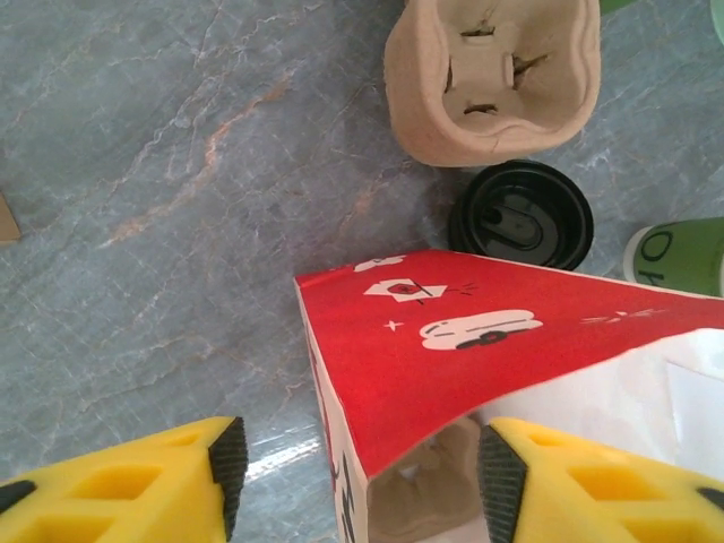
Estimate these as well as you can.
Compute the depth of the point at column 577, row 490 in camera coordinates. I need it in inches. 2.4 inches
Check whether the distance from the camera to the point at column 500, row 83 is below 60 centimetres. yes
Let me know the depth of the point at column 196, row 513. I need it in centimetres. 6.6 centimetres
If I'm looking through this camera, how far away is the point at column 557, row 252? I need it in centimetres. 31.0 centimetres
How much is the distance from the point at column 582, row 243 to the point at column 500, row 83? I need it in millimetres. 121 millimetres
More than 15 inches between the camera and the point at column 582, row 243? no
